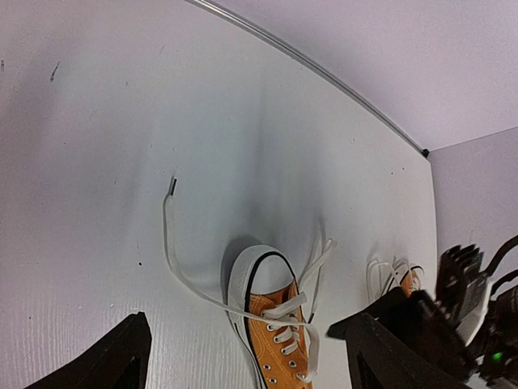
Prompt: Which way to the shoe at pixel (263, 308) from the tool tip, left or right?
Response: right

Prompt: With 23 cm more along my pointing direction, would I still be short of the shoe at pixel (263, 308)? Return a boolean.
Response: false

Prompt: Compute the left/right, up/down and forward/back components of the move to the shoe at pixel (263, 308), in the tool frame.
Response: right: 1.1 cm, then down: 13.3 cm, then forward: 12.2 cm

